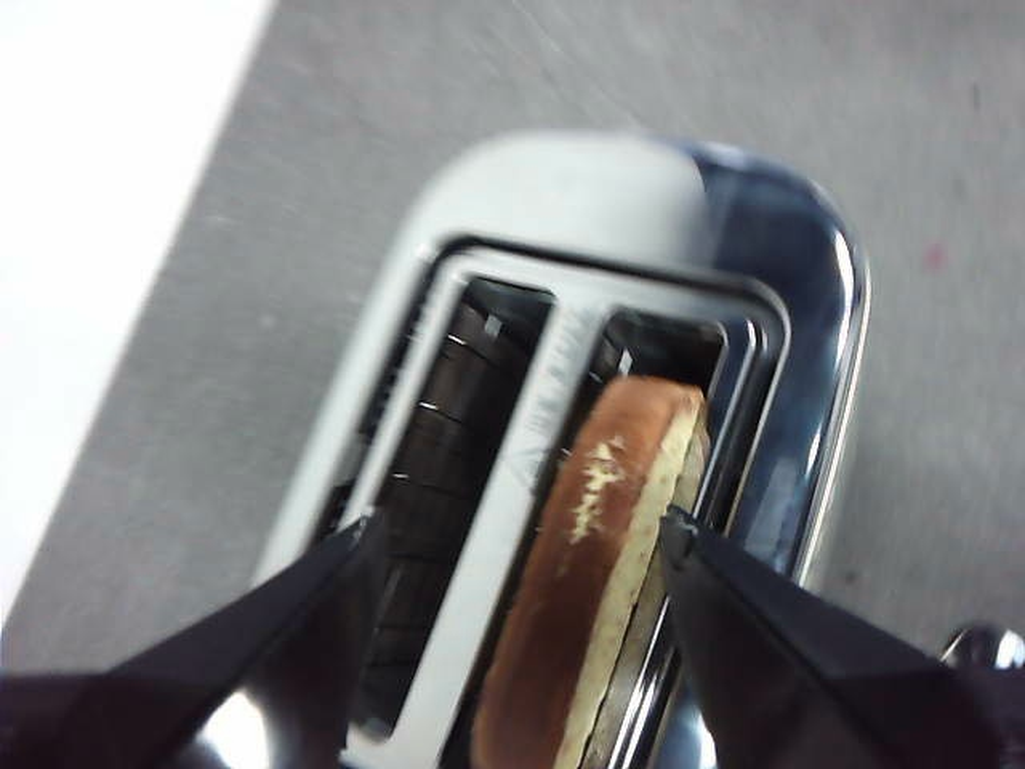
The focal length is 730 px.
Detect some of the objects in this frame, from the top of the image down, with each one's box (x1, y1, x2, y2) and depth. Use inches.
- silver toaster: [255, 133, 870, 769]; 9.2 in
- brown bread slice: [471, 376, 708, 769]; 6.3 in
- shiny metal object: [940, 623, 1025, 670]; 12.0 in

